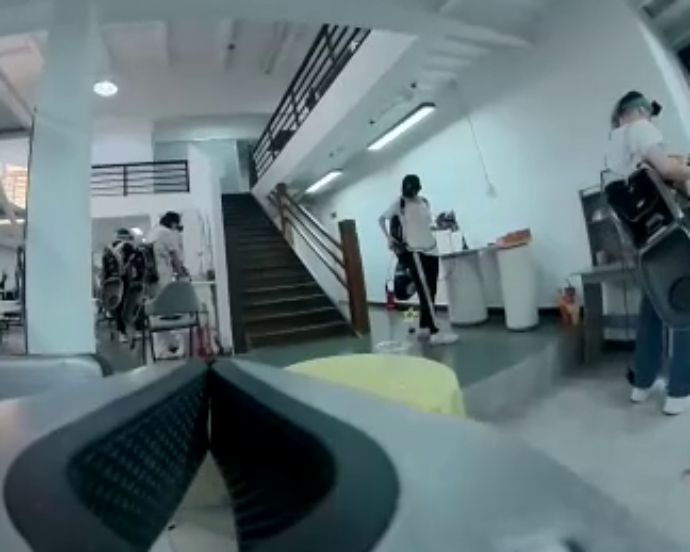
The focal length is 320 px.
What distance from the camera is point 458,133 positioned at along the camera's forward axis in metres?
3.562

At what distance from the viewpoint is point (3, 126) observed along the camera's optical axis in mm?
774

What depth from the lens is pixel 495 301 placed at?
3.605m

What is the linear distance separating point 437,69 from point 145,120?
6.064 metres

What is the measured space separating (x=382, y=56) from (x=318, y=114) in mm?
1360

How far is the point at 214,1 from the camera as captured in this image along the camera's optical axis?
4.137 feet

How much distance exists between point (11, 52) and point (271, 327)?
23.908 feet

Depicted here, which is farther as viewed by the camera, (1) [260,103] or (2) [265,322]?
(1) [260,103]

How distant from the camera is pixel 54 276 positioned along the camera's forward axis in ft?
2.889

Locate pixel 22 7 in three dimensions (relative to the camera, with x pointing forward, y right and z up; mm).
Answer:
(691, -1505, 1328)

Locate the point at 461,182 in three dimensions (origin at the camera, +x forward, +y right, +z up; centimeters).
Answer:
(373.3, 135.0, 99.5)

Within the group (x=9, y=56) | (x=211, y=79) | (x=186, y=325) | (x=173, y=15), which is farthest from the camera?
(x=211, y=79)

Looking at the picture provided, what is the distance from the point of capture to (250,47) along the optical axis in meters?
5.875

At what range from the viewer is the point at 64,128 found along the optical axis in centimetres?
86.7

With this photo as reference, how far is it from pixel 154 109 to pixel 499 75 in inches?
257.60

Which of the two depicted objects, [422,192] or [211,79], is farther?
[211,79]

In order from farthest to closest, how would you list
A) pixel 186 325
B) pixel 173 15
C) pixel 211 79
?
pixel 211 79 > pixel 186 325 > pixel 173 15

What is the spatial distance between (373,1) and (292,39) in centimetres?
524.1

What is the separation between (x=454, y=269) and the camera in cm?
351.2

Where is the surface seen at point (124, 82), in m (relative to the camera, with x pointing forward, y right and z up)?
(5.173, -4.693, 4.323)

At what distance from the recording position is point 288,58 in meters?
6.330

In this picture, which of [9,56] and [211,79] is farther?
[211,79]

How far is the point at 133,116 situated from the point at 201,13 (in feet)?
19.220
